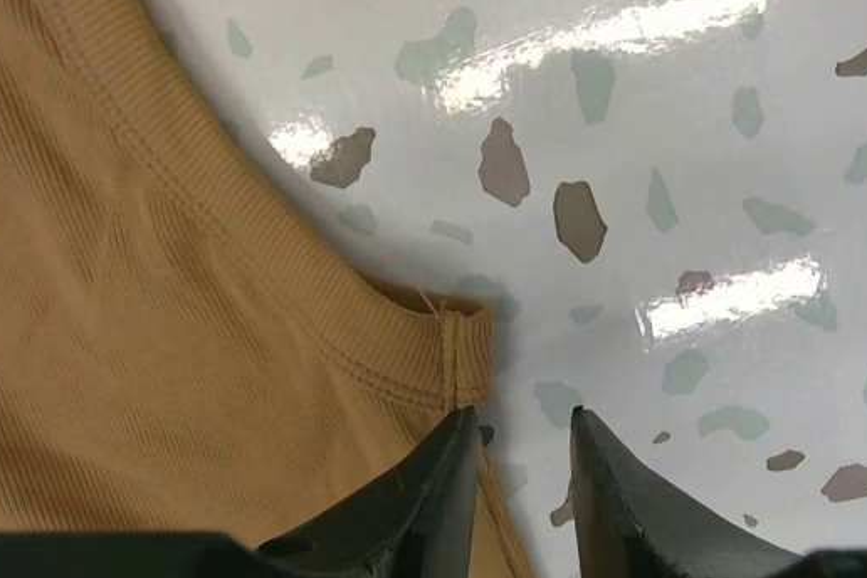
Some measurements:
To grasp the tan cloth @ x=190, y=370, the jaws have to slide left.
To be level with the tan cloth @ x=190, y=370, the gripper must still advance 0.029 m.
